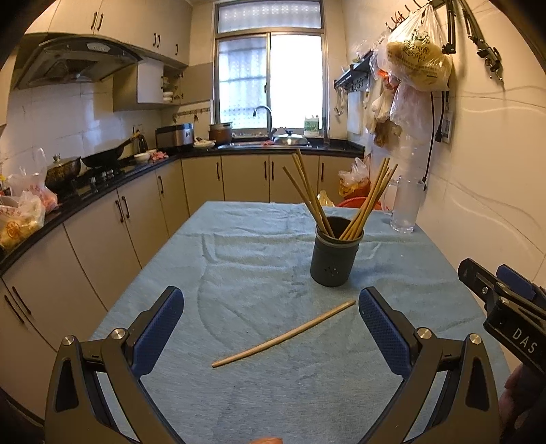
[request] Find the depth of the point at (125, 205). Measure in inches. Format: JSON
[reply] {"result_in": 37.6}
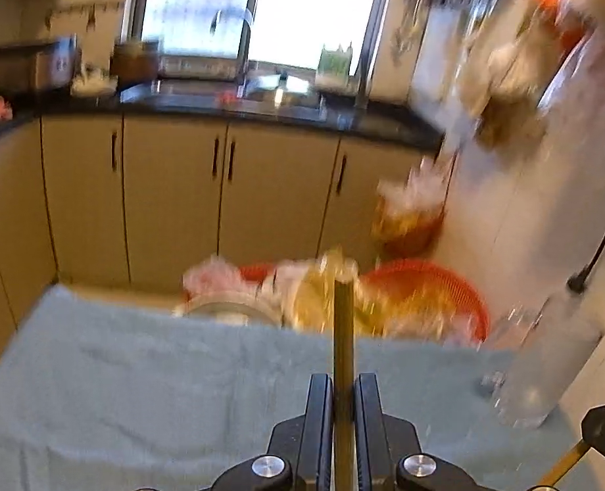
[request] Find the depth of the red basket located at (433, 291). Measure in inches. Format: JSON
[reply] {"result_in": 34.5}
